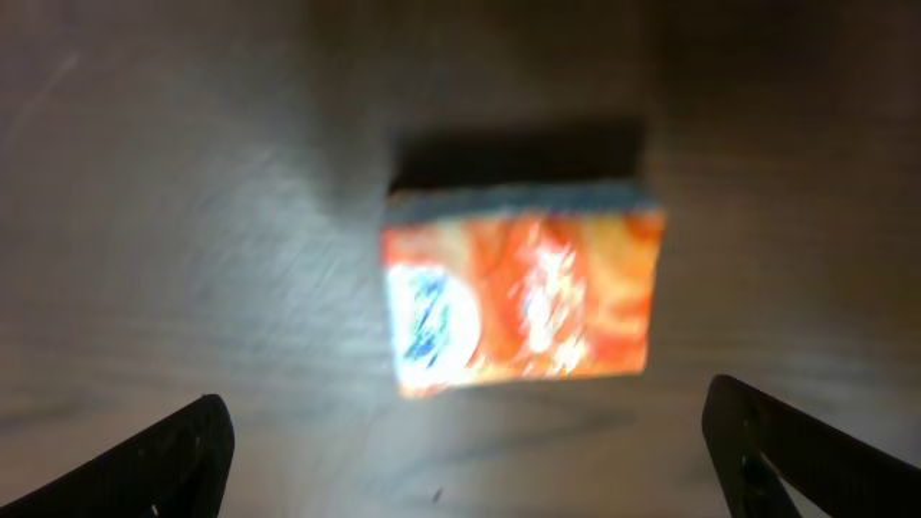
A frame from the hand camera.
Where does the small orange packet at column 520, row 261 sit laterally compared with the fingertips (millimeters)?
16 mm right
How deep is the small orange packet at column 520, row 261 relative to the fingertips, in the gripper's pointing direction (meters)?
0.038 m
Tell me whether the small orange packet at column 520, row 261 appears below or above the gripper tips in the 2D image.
above
